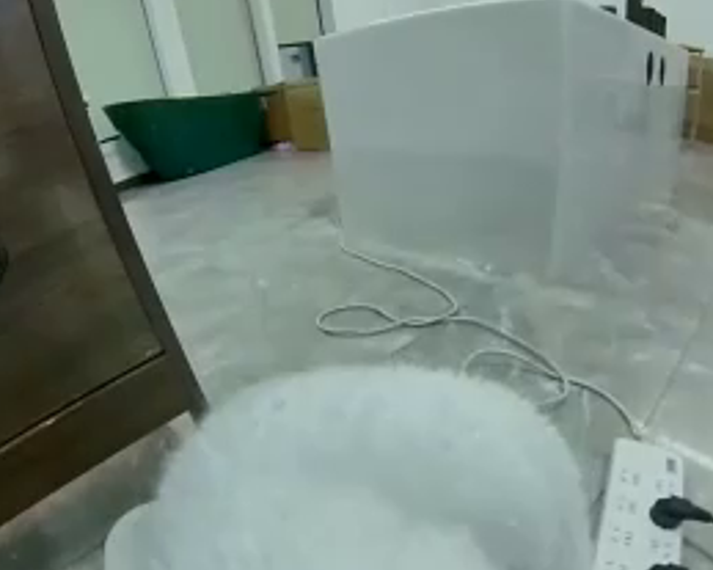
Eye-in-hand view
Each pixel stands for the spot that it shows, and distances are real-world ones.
How far is the point at (x=23, y=150) away from the point at (x=213, y=81)?

4.147 m.

the depth at the point at (x=240, y=144)?

3.505 m.

From the camera, how far is the point at (x=210, y=318)?

0.948 m.

Does the point at (x=213, y=81) or the point at (x=23, y=150) sit farther from the camera?

The point at (x=213, y=81).

What is the distance between the point at (x=125, y=75) and the point at (x=620, y=513), measured point to point?

4.256 m.

Give the depth of the point at (x=620, y=513) relative to the camera.

0.358 m.

Depth of the point at (x=39, y=243) from the viewer?

0.321 m.

camera to the point at (x=125, y=75) distance pls

3.300 m.

